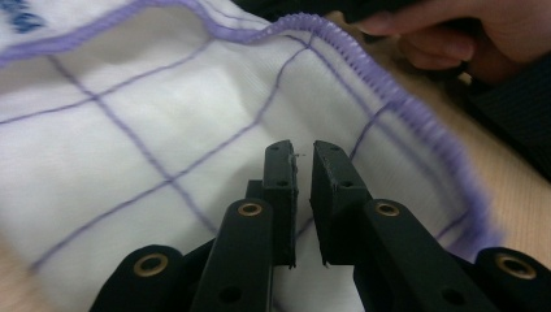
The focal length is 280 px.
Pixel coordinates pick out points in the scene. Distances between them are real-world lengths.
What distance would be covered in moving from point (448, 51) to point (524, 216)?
95mm

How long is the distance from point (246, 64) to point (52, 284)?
10.3cm

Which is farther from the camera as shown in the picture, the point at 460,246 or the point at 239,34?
the point at 239,34

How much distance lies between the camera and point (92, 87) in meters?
0.110

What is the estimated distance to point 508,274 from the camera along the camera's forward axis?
0.053 meters

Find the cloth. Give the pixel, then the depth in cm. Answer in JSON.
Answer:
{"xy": [161, 111], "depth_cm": 10.0}

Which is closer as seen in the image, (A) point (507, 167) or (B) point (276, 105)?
(B) point (276, 105)

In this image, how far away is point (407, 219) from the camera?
6.5 centimetres

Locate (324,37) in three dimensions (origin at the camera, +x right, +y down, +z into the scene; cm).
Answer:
(2.1, -5.1, 12.1)

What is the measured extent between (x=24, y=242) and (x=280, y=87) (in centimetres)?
10.1

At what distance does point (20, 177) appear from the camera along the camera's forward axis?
0.295 ft

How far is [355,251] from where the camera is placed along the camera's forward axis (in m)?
0.076

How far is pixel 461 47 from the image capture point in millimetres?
143

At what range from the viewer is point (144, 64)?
0.120m

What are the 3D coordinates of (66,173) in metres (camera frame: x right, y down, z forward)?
(-0.071, 0.006, 0.095)

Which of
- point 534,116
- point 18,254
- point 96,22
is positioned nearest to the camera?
point 18,254

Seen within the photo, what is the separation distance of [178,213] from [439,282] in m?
0.068

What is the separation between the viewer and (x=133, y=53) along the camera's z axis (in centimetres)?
12.0
